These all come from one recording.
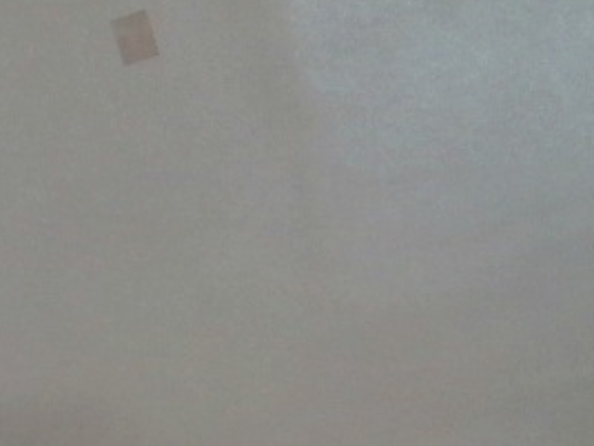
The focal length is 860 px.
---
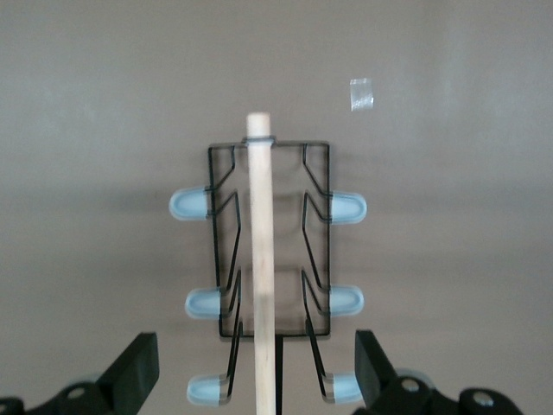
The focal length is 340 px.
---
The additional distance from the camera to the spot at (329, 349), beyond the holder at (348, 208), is 7 inches.
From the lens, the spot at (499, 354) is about 16 inches away.
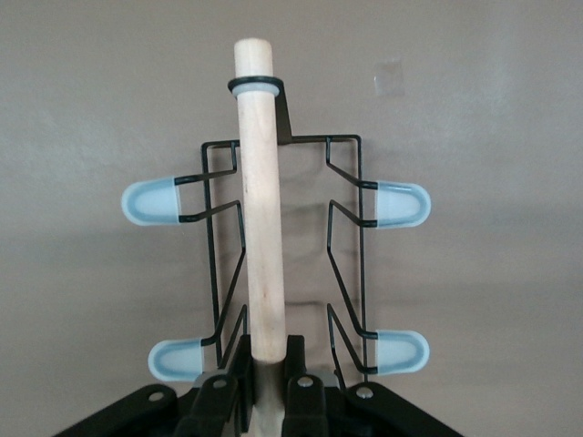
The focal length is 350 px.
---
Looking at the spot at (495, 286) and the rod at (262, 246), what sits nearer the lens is the rod at (262, 246).
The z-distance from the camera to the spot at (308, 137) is 12 inches.
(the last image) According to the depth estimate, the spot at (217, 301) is 12 inches from the camera.
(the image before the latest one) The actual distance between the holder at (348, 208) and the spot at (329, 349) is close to 10 inches.
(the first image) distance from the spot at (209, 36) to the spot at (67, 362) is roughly 9 inches
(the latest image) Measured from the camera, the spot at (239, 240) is 12 inches away.
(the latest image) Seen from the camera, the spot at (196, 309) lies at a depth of 13 inches.
